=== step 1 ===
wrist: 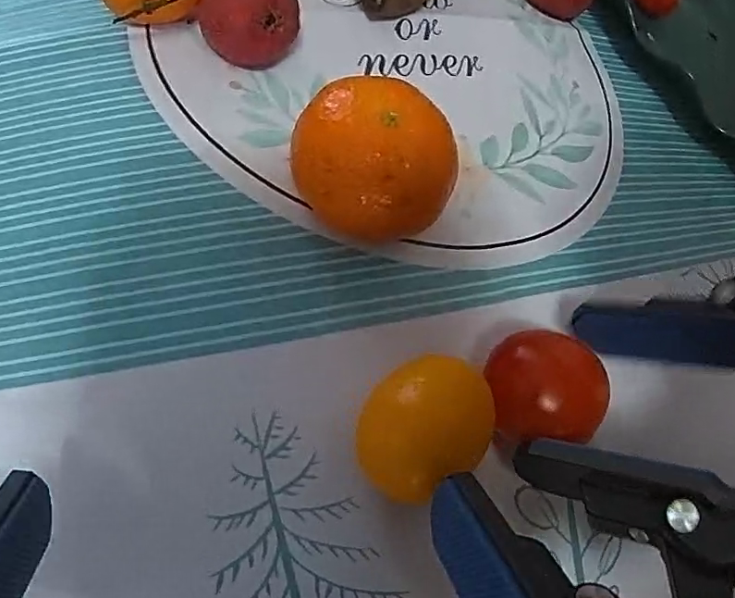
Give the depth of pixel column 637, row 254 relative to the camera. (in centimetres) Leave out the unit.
20.0
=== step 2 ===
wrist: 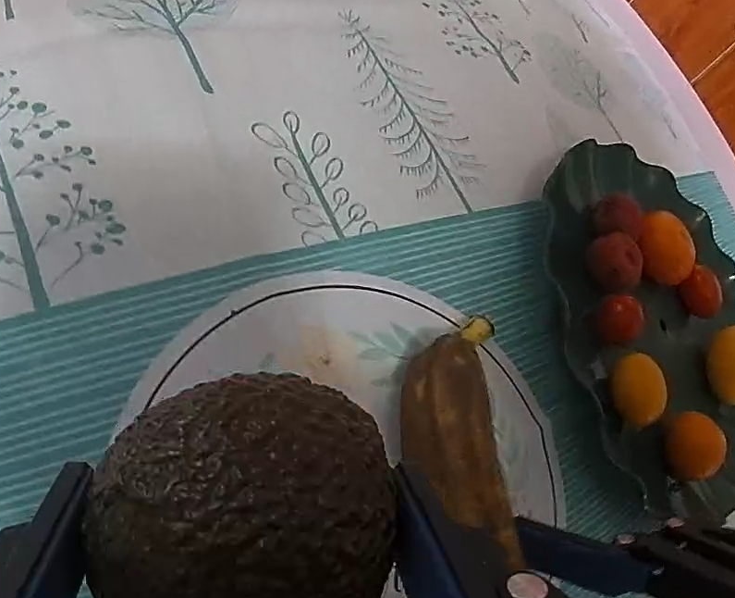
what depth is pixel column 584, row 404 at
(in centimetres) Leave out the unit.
27.8
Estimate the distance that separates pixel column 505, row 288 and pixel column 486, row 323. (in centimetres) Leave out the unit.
3.2
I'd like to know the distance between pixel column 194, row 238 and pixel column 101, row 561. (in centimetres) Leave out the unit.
15.6
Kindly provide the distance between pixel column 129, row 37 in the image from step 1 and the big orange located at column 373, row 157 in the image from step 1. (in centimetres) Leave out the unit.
10.3
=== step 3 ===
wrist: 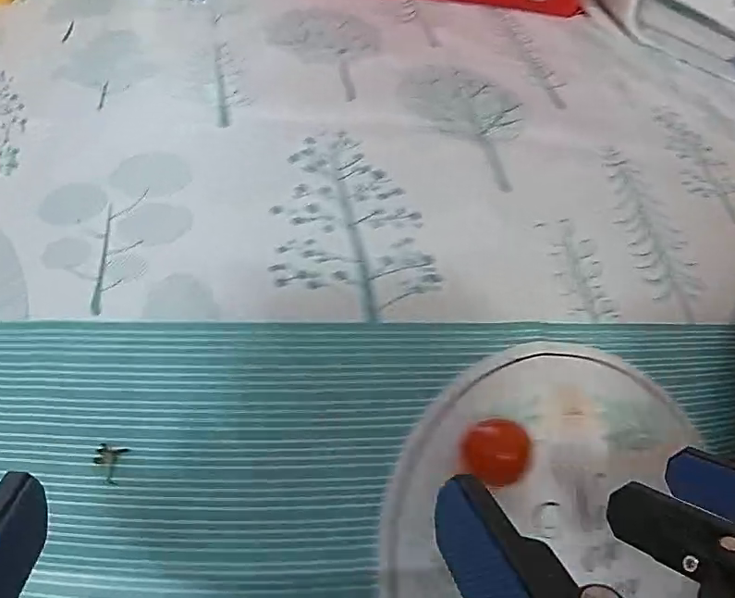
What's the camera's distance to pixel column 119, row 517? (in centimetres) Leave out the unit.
19.1
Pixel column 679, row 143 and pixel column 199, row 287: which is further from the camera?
pixel column 679, row 143
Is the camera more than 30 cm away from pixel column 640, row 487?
no
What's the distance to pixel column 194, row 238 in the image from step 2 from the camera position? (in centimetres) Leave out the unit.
21.5
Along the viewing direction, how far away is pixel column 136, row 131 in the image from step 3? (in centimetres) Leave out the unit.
30.1
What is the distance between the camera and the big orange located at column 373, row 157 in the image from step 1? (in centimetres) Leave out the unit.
13.5
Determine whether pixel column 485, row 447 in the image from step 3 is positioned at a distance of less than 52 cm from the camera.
yes
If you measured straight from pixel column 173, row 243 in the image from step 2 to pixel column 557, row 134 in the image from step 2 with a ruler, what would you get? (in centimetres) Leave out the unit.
27.4
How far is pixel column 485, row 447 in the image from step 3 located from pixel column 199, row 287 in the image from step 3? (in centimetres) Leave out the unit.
14.5
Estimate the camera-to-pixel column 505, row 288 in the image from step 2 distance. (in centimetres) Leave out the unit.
28.1
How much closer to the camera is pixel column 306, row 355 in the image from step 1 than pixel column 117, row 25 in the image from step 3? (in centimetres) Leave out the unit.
21.3
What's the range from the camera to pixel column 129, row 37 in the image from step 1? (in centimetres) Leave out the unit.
16.9
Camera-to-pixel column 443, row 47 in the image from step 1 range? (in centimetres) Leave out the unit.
20.7
